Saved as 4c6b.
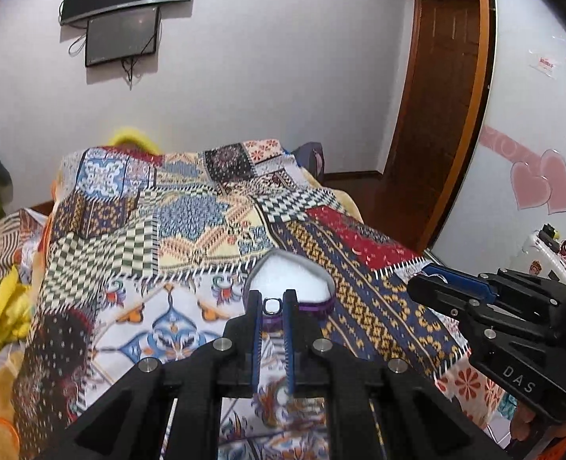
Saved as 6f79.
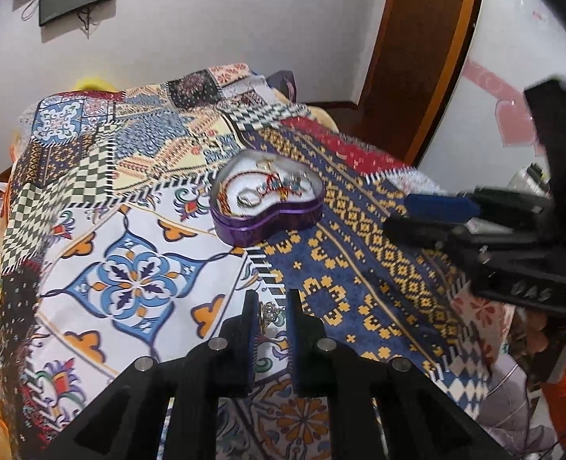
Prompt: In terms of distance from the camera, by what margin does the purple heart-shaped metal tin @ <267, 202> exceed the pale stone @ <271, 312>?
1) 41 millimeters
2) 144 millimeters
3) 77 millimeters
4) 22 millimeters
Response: 1

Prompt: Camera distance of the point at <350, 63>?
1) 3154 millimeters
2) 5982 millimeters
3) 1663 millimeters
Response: 3

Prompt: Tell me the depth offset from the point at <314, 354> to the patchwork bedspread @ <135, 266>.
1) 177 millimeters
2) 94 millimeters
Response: 2

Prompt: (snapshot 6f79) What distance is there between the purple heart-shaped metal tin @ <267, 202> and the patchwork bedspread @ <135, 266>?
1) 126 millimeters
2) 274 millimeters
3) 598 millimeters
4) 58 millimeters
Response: 1

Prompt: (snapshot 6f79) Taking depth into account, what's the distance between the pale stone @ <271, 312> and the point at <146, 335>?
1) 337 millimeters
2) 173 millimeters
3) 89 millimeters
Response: 3

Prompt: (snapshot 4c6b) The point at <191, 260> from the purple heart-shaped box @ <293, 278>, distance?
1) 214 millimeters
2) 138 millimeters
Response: 2

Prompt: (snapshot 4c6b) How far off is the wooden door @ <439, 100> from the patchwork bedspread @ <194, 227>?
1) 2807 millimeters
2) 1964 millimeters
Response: 2

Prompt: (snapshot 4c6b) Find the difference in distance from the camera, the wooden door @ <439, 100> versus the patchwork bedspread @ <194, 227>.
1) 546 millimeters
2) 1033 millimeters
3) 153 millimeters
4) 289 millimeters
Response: 2

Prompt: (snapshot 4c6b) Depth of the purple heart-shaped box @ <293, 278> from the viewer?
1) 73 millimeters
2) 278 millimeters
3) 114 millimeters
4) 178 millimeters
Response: 2

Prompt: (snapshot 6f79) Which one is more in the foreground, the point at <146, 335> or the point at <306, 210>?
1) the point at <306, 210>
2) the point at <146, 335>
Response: 2

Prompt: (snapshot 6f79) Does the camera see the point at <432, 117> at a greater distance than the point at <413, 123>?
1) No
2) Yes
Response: 1

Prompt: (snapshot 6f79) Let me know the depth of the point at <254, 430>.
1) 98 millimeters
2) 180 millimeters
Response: 1

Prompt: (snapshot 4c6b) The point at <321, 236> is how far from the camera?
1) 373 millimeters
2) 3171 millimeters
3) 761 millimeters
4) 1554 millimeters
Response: 1

